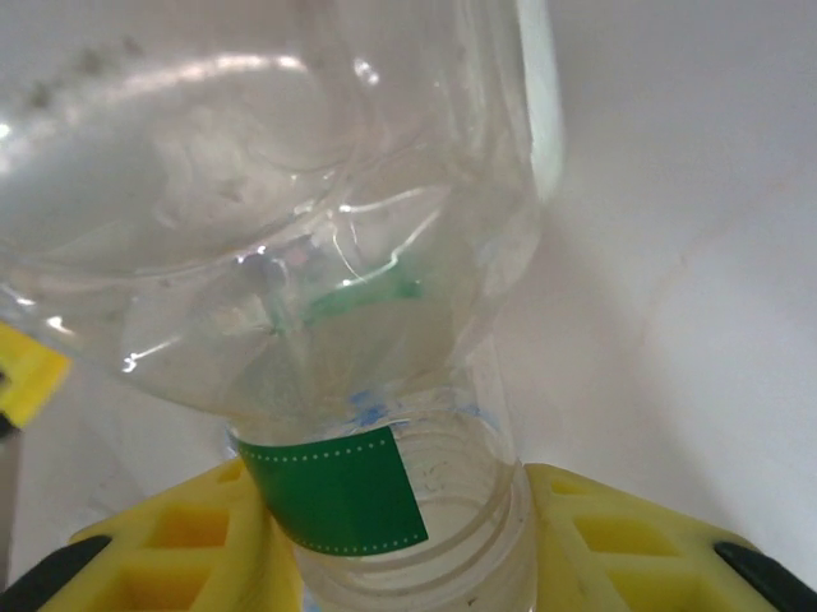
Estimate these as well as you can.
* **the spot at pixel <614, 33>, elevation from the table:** 0 millimetres.
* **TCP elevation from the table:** 325 millimetres.
